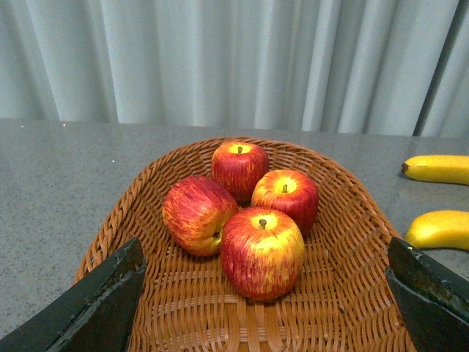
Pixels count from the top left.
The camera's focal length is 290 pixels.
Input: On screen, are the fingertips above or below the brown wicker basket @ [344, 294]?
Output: above
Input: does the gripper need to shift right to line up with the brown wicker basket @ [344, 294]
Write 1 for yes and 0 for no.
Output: 1
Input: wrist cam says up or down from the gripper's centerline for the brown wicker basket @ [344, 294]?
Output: down
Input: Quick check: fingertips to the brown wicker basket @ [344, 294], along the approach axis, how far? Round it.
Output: 9 cm
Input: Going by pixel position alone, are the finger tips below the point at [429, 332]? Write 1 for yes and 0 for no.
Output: 0
